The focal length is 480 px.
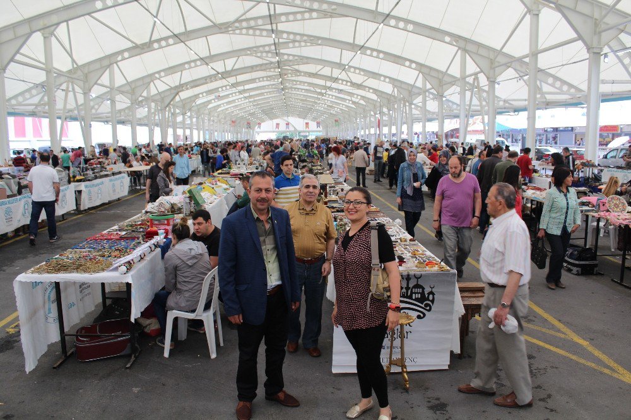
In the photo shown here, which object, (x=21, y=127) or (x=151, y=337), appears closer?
(x=151, y=337)

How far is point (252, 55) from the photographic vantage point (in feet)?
91.0

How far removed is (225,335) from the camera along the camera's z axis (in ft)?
16.7

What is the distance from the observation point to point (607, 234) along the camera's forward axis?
10.0 meters

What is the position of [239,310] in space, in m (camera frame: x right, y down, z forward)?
(-0.51, 0.68, 3.24)

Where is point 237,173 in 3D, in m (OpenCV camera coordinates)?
(-2.46, -1.16, 15.13)

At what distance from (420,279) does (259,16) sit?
64.5 ft

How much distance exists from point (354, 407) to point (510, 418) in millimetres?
1150

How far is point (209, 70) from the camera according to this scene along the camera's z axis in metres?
33.1

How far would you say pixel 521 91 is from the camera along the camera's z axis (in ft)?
109

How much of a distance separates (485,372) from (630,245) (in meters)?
4.81

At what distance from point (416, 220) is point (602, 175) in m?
9.33

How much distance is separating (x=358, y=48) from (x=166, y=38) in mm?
9455

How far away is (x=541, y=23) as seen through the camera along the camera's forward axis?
17.7 metres

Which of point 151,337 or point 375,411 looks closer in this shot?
point 375,411

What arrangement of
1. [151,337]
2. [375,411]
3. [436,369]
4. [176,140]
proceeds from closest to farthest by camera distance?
[375,411] → [436,369] → [151,337] → [176,140]

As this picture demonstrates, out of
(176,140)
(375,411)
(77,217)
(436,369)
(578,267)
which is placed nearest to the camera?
(375,411)

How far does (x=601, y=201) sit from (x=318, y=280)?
5.97 meters

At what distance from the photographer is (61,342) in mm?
4551

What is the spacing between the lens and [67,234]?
10289mm

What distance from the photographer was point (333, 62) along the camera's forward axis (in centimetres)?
3097

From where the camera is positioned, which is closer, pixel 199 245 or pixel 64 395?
pixel 64 395

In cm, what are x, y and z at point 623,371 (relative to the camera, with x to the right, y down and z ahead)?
(273, 143, 424)
